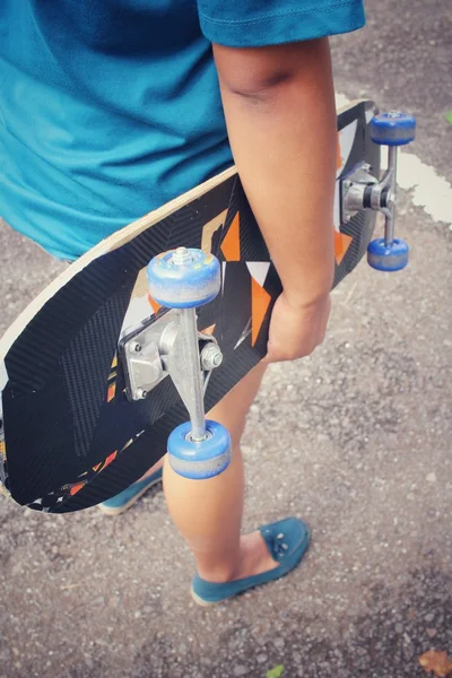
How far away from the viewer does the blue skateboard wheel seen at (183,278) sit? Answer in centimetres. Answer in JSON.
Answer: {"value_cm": 81.7}
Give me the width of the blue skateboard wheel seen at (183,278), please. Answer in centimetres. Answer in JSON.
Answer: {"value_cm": 5.3}
